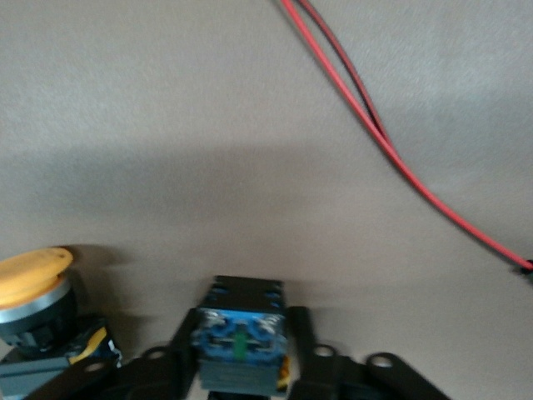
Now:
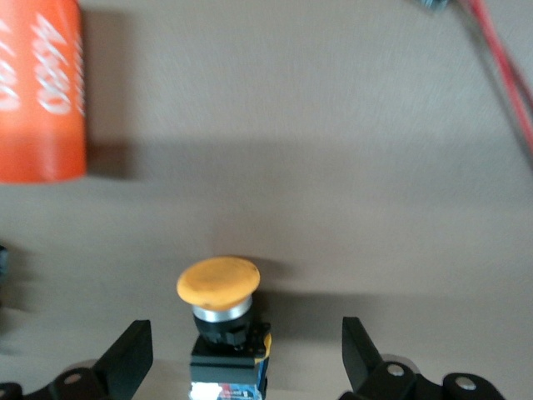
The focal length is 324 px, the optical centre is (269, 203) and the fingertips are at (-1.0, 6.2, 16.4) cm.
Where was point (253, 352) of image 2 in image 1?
[66, 351]
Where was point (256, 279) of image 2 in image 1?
[56, 266]
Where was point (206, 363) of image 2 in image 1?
[15, 373]
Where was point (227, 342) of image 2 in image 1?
[29, 343]
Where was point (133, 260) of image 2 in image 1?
out of view
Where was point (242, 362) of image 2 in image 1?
[54, 365]
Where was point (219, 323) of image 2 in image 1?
[11, 323]
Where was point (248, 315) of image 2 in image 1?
[57, 309]
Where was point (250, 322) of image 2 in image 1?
[63, 317]
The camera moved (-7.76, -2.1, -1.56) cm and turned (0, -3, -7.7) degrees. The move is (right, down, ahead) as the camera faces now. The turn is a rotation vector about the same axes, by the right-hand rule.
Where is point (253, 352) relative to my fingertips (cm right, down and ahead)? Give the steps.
In image 1: (66, 351)
Lens distortion: small
With the camera's turn undone = (66, 351) rotated by (0, 3, 7.7) degrees = (72, 320)
Parallax in x = 72 − 253 = -181 px
Pixels from centre = 72 − 269 = -197 px
Depth = (focal length × move right − pixels from centre × move ahead) / parallax = (324 × (-7.76) − (-197) × (-1.56)) / (-181) = (-2514.24 − 307.32) / (-181) = -2821.56 / (-181) = 15.6 cm
Right of the camera = (x − centre x) × depth / focal length = (253 − 269) × 15.6 / 324 = -0.8 cm
Down from the camera = (y − centre y) × depth / focal length = (352 − 203) × 15.6 / 324 = 7.2 cm
Offset = (right, down, depth) − fingertips = (-0.8, 7.2, 15.6) − (-1.0, 6.2, 16.4) = (0.2, 1.0, -0.8) cm
Between the fingers? yes
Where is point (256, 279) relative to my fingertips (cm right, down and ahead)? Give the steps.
In image 1: (56, 266)
Lens distortion: small
With the camera's turn undone = (56, 266) rotated by (0, 3, 7.7) degrees = (73, 237)
Parallax in x = 73 − 256 = -183 px
Pixels from centre = 73 − 269 = -196 px
Depth = (focal length × move right − pixels from centre × move ahead) / parallax = (324 × (-7.76) − (-196) × (-1.56)) / (-183) = (-2514.24 − 305.76) / (-183) = -2820 / (-183) = 15.4 cm
Right of the camera = (x − centre x) × depth / focal length = (256 − 269) × 15.4 / 324 = -0.6 cm
Down from the camera = (y − centre y) × depth / focal length = (279 − 203) × 15.4 / 324 = 3.6 cm
Offset = (right, down, depth) − fingertips = (-0.6, 3.6, 15.4) − (-1.0, 6.2, 16.4) = (0.4, -2.6, -1.0) cm
Between the fingers? no
